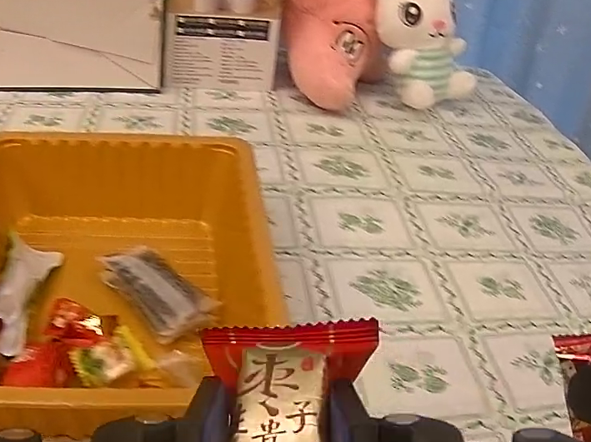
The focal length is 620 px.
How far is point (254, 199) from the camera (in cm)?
42.4
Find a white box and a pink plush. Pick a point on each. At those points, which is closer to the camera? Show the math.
White box: pixel (15, 24), depth: about 63.1 cm
Pink plush: pixel (330, 32), depth: about 71.9 cm
Comparison: 63.1 < 71.9
Closer: white box
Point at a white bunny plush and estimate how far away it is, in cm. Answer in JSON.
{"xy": [413, 12], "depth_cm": 69.2}
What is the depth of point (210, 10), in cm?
68.0
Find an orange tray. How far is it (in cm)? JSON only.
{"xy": [85, 197], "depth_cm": 48.1}
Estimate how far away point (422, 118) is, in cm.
73.5
